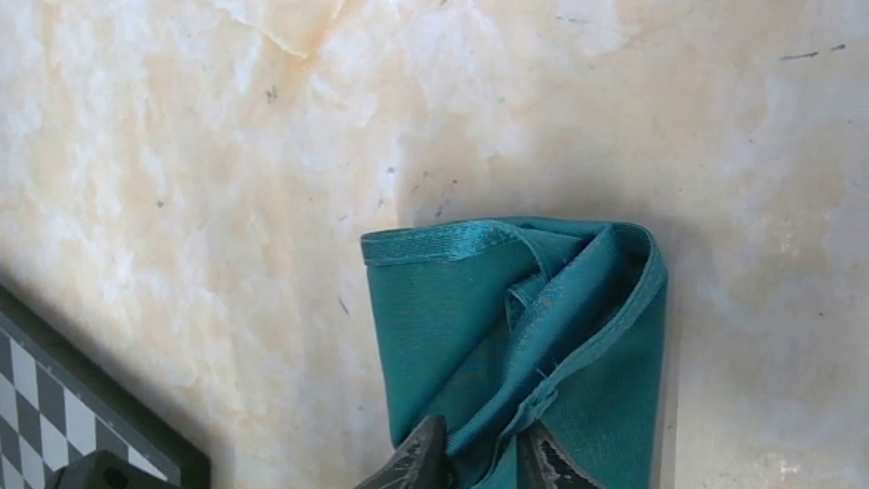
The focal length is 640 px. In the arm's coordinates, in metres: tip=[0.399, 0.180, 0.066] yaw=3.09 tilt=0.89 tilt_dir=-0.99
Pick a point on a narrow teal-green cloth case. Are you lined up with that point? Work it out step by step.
Narrow teal-green cloth case: at (518, 300)
Going straight down, the gripper lands at: (497, 422)
Error right in the image ≈ -0.008 m (as if seen from straight overhead; perspective puts the point's pixel right of the landing spot)
Error up in the image ≈ 0.027 m
Image right, in the arm's axes = (cos(yaw), sin(yaw)) = (cos(3.09), sin(3.09)) = (-0.999, 0.052)
Image up, in the arm's axes = (-sin(yaw), cos(yaw)) = (-0.052, -0.999)
Move = error right × image right + error up × image up = -0.008 × (-0.999, 0.052) + 0.027 × (-0.052, -0.999) = (0.007, -0.027) m
Target = tip + move = (0.399, 0.180) + (0.007, -0.027) = (0.406, 0.153) m
Distance to move = √(0.007² + (-0.027)²) = 0.028 m
Lined up (within 0.02 m)? 0.028 ≥ 0.02, so no
